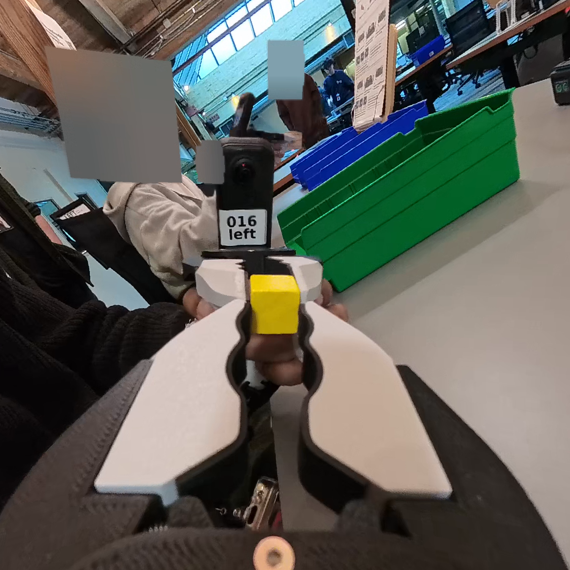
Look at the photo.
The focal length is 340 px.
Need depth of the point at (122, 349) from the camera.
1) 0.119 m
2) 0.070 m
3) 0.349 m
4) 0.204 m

3)

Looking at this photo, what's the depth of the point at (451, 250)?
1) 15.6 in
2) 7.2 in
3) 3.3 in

1)

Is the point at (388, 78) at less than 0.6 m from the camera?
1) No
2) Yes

1)

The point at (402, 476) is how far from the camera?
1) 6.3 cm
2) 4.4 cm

1)

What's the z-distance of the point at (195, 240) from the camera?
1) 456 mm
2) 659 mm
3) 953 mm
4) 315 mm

3)

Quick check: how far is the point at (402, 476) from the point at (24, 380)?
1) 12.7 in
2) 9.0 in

1)

